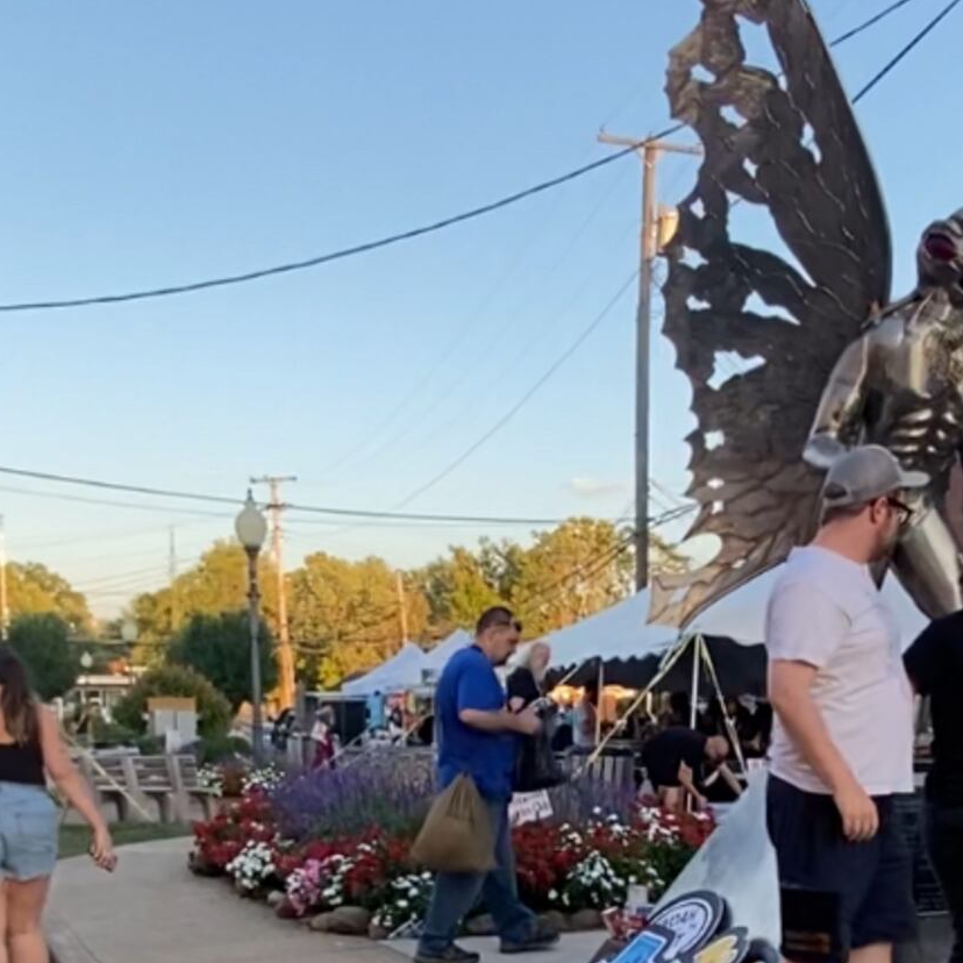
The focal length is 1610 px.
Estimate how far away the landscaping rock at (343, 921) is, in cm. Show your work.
Opposite edges: (308, 920), (370, 924)
Physical span ≈ 32.2 cm
Span in pixels = sqrt((370 - 308)^2 + (924 - 920)^2) = 62 px
Depth = focal length * physical span / span in pixels = 1610 * 32.2 / 62 = 836.2 cm
